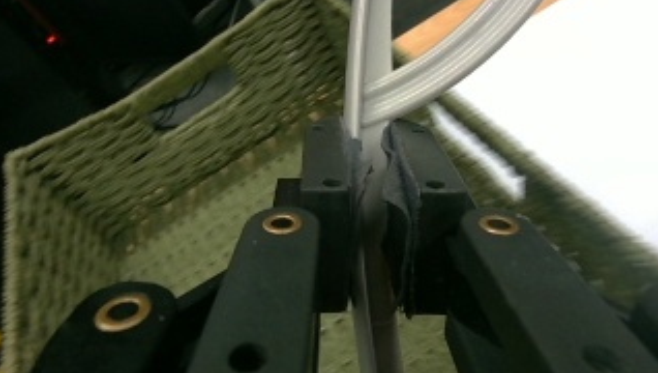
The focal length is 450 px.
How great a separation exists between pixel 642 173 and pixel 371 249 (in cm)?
28.2

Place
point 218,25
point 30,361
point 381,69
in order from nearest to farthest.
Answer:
point 381,69, point 30,361, point 218,25

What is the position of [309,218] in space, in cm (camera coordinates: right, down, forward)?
(-0.3, 0.5, 7.8)

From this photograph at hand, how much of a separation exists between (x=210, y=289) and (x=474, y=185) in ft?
0.705

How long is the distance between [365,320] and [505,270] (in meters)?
0.039

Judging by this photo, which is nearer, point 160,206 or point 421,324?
point 421,324

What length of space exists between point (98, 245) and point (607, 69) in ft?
1.422

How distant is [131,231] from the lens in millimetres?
399

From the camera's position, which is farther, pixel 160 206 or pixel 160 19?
pixel 160 19

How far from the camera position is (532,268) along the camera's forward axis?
0.066 m

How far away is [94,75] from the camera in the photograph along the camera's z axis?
160.4 centimetres

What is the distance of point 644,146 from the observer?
1.004ft

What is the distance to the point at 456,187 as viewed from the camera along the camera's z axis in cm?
8.0

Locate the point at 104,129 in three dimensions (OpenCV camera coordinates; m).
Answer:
(-0.169, -0.043, 0.339)

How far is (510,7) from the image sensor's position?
0.306 ft

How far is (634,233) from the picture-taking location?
0.906ft

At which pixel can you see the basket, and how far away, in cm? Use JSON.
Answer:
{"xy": [102, 175], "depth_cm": 36.2}

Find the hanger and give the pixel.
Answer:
[367,81]

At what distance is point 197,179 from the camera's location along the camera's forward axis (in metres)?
0.404
